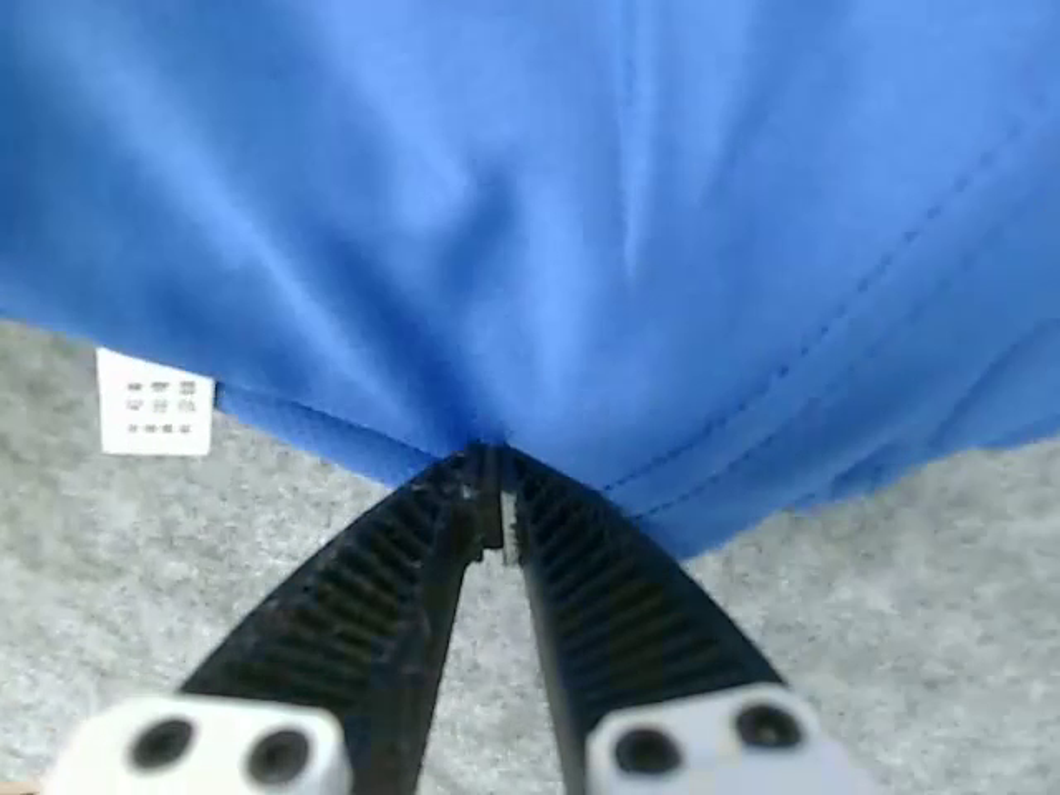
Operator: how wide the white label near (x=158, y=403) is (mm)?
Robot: 21
